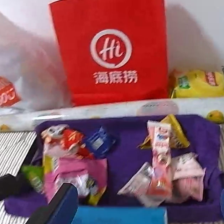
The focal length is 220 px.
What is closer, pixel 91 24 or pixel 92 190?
pixel 92 190

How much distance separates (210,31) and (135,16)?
0.231 metres

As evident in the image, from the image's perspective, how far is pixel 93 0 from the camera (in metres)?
0.375

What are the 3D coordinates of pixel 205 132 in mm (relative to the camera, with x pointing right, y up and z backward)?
(167, -36, -368)

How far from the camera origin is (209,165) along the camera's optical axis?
0.970 feet

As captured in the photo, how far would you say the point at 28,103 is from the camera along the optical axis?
0.499 m

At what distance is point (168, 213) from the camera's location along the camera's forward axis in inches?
10.17

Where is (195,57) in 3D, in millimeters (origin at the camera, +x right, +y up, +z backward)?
(213, 147, -533)

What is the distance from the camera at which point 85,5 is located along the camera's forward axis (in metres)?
0.383

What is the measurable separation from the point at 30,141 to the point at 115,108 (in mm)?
213

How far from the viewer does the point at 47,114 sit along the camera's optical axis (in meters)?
0.478

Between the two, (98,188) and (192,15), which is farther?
(192,15)

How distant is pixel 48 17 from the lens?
527 millimetres

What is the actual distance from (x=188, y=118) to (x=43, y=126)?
29.9cm

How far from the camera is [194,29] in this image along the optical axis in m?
0.495

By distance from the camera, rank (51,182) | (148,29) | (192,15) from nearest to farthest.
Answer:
1. (51,182)
2. (148,29)
3. (192,15)

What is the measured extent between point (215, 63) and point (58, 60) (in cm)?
41.9
